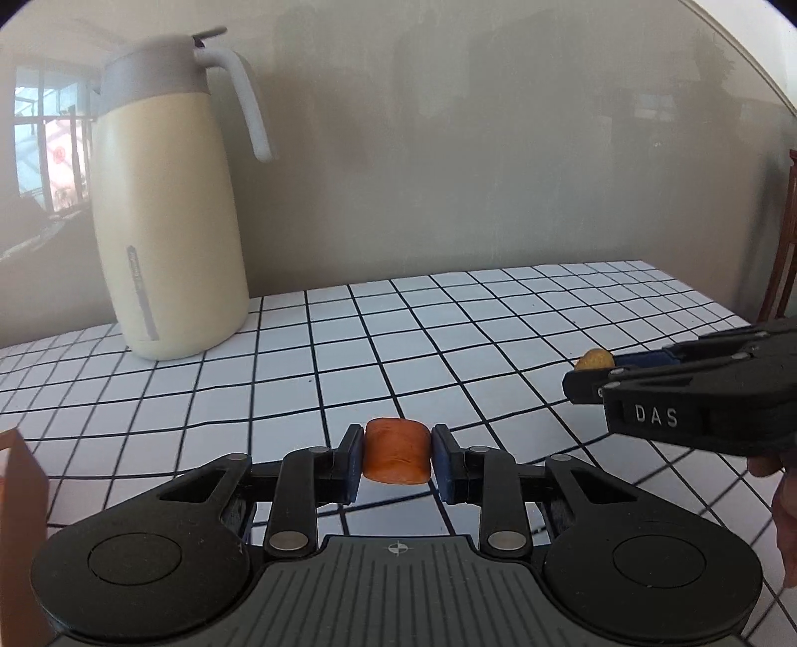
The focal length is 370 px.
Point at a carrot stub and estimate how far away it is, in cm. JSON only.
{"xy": [397, 452], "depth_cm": 13.3}
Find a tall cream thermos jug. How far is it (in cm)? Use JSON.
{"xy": [162, 189], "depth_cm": 21.3}
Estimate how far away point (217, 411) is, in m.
0.23
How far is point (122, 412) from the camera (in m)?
0.22
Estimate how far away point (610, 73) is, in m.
0.36
